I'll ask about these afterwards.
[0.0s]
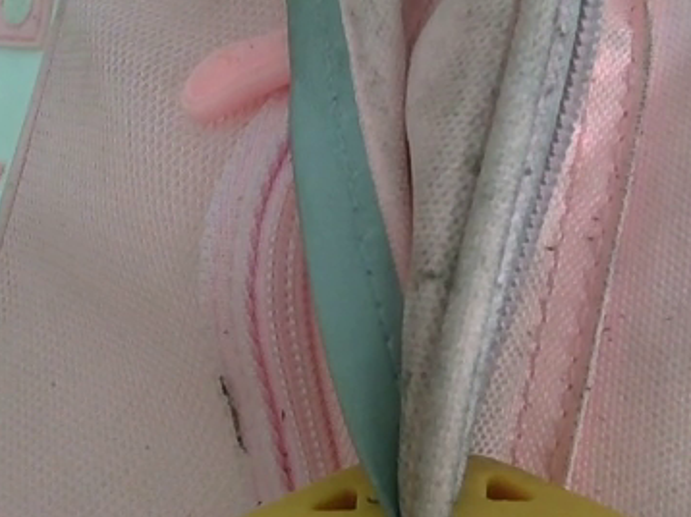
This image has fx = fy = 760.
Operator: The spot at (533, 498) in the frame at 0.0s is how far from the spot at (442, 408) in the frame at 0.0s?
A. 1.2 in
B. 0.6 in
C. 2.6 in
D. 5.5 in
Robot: B.
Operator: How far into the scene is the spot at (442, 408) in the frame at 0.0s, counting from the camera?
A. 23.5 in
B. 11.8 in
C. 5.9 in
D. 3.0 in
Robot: D.
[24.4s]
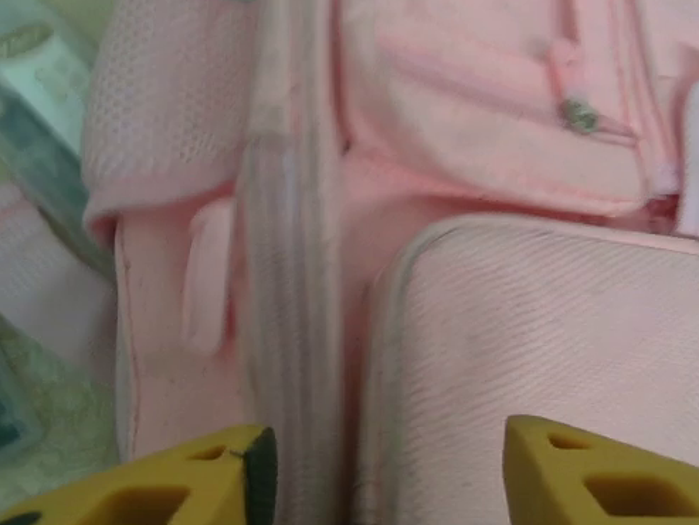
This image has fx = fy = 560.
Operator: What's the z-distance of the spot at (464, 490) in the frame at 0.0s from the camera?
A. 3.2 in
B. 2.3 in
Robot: A.
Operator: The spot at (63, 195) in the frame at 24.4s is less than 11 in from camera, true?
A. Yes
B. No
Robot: A.
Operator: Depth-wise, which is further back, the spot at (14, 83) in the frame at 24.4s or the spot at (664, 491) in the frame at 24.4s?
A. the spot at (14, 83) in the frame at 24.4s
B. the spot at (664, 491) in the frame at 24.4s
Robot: A.
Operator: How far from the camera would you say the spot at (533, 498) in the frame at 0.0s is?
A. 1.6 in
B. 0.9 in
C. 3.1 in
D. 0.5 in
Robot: C.
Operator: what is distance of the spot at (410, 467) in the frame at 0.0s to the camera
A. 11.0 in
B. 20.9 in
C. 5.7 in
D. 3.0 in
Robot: D.
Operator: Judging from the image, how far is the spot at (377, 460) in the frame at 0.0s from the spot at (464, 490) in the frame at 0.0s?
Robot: 0.4 in
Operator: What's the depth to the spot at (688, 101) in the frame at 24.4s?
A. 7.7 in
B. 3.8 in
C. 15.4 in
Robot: A.
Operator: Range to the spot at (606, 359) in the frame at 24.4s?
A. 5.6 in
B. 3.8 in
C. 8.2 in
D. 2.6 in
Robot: A.
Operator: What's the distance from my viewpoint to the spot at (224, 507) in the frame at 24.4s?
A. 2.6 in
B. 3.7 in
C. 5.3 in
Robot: A.
